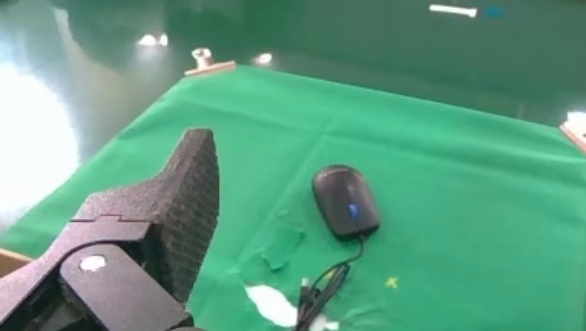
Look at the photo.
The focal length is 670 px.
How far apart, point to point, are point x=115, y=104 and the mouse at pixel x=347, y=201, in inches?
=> About 62.3 in.
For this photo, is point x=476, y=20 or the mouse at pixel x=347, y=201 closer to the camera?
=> I'd say the mouse at pixel x=347, y=201.
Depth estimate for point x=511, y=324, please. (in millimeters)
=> Roughly 603 mm from the viewpoint.
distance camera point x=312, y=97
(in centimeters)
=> 90.3 cm or so.
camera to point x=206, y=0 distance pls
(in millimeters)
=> That's 2705 mm.
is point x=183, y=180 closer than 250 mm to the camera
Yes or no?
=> Yes
